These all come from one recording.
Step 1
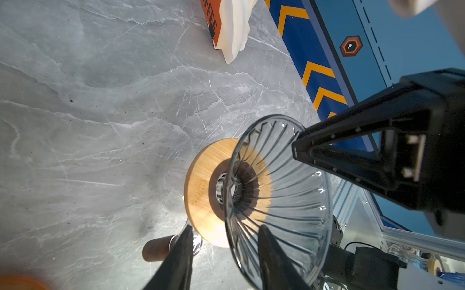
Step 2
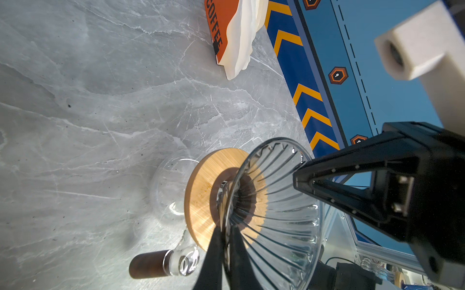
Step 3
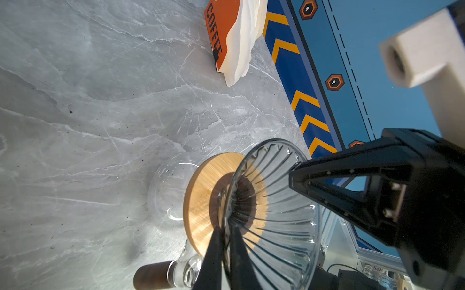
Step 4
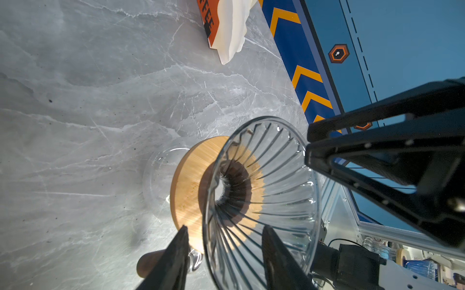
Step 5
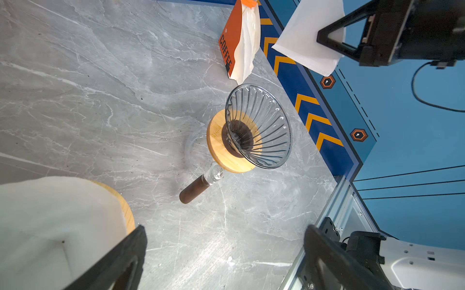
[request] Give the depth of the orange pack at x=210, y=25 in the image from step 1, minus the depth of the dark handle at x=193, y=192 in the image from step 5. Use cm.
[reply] 6.2 cm.
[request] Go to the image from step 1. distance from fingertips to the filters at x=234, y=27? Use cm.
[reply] 29.1 cm.
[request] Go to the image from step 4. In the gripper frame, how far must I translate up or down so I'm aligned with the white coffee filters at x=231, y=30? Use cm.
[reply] Up: 12.1 cm.
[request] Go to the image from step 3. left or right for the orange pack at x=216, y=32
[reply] Left.
